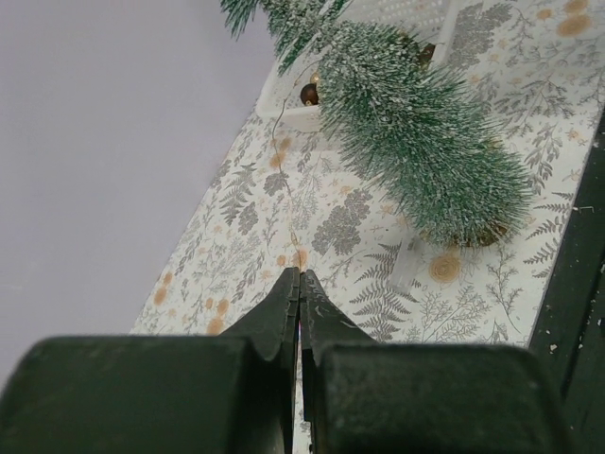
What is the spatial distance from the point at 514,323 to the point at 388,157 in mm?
249

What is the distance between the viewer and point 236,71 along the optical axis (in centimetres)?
87.0

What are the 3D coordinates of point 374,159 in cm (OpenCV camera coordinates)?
(6.4, -6.4, 33.1)

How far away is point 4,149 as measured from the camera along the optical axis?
579mm

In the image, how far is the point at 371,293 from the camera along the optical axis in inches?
20.64

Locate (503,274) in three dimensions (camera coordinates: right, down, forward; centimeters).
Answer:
(23.9, 5.3, 43.9)

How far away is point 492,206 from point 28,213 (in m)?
0.711

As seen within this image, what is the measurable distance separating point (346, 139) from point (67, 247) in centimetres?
60.5

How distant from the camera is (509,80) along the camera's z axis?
1.798 feet

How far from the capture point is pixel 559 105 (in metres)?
0.491

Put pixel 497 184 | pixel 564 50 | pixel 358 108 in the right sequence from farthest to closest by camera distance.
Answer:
pixel 564 50 → pixel 497 184 → pixel 358 108

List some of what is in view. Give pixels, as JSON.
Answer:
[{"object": "white basket", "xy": [284, 109]}]

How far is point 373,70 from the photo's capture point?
0.272 meters

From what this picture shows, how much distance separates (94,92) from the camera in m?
0.656

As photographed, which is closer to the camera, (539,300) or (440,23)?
(539,300)

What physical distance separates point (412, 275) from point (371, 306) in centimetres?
7.3

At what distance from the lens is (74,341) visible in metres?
0.035

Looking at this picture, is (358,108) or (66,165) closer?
(358,108)
